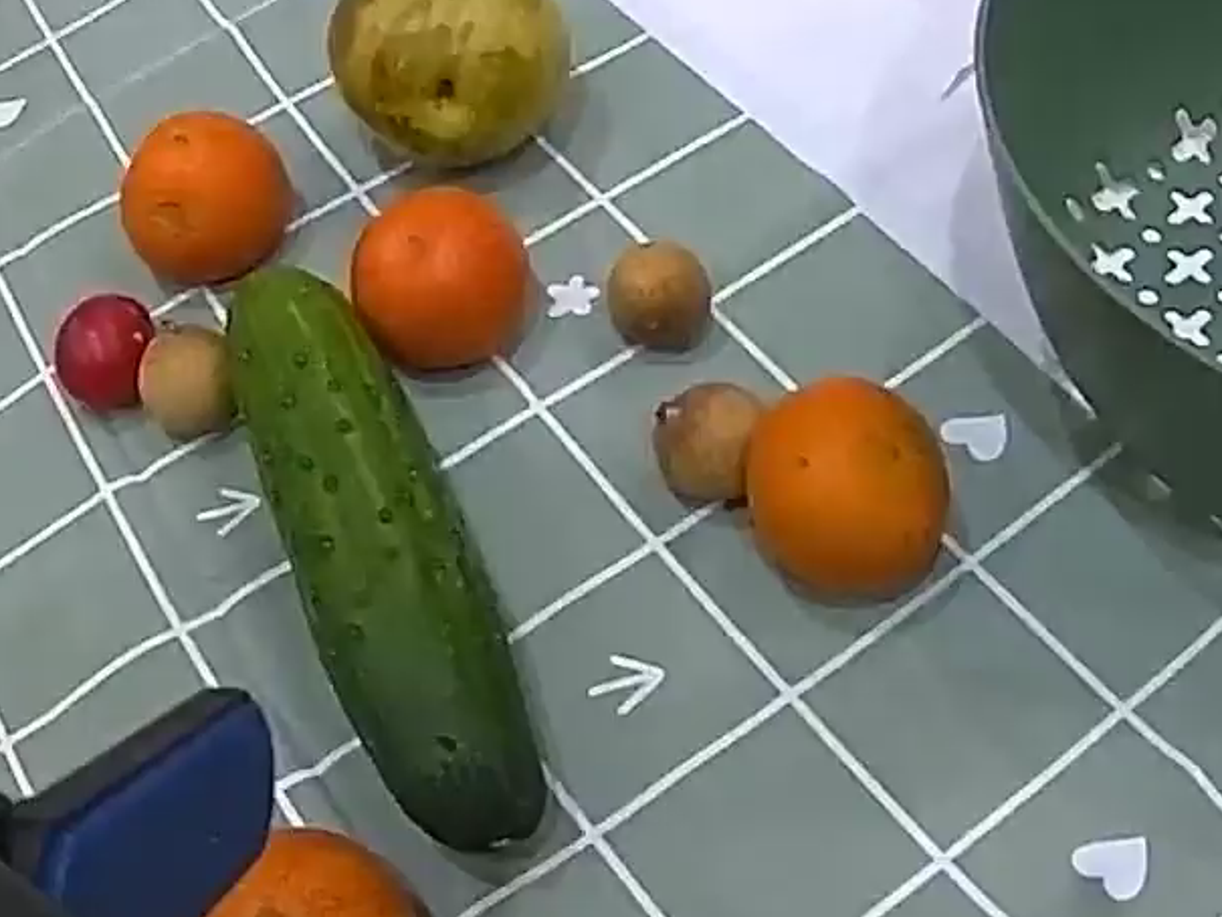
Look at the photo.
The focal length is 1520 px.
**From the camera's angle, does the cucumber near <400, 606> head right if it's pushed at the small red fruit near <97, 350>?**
no

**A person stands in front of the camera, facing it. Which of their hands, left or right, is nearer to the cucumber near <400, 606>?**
right

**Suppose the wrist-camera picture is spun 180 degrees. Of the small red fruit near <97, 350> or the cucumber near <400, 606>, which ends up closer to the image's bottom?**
the small red fruit

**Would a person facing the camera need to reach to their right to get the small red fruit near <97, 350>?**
yes

